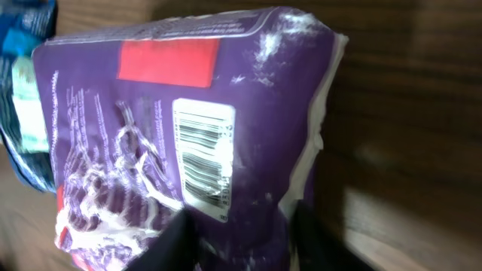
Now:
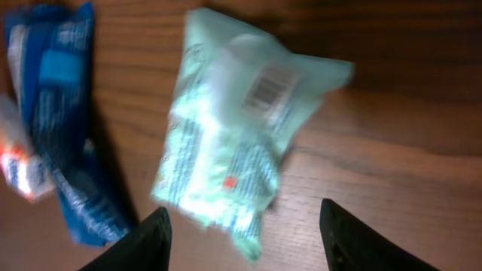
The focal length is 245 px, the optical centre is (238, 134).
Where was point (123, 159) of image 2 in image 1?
hidden
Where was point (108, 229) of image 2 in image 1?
[39, 178]
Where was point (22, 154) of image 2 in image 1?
out of view
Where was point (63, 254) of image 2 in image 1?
[30, 194]
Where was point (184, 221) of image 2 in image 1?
hidden
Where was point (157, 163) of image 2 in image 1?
hidden
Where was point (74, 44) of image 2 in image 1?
[30, 28]
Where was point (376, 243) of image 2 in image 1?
on the gripper
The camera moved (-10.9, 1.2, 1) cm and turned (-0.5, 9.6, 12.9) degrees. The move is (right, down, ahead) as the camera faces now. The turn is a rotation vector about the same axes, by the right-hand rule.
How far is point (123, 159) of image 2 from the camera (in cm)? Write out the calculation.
Same point in image 1: hidden, so can't triangulate
Depth by eye ≈ 18.8 cm
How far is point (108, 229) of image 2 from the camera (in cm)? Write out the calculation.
Same point in image 1: (39, 178)
Lens distortion: small
Without the rotation = (39, 178) rotated by (0.5, -9.6, -12.9) degrees = (-21, 239)
Parallax in x = -21 - 108 = -129 px
Pixels from centre = -21 - 238 = -259 px
Depth = (focal length · move right - pixels from centre · move ahead) / parallax = (245 · (-10.9) - (-259) · 1) / (-129) = (-2670.5 - (-259)) / (-129) = -2411.5 / (-129) = 18.7 cm
